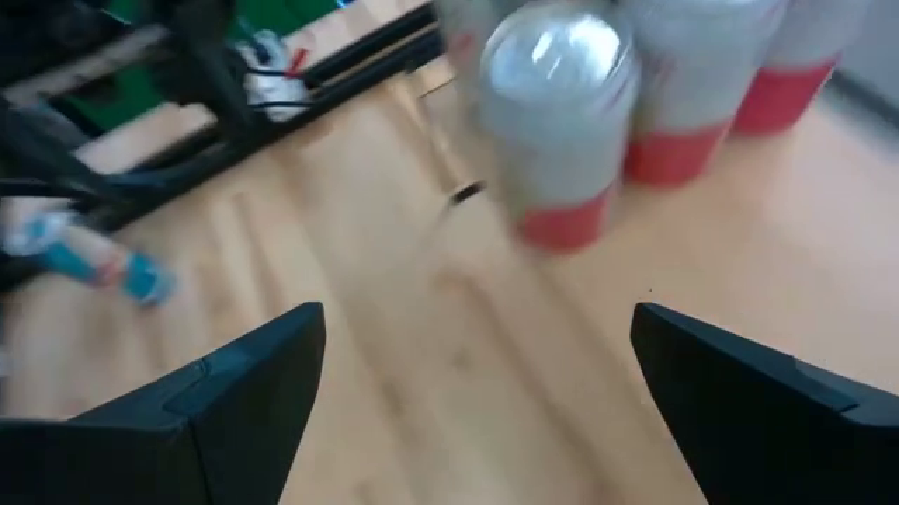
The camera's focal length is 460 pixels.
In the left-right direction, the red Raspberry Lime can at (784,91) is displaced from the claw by 169 mm to the right.
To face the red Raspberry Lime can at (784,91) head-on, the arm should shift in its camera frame up.
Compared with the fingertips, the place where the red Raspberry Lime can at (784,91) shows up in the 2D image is higher.
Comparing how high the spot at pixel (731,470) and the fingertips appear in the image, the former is lower.
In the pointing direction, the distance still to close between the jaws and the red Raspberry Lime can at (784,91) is 160 mm.
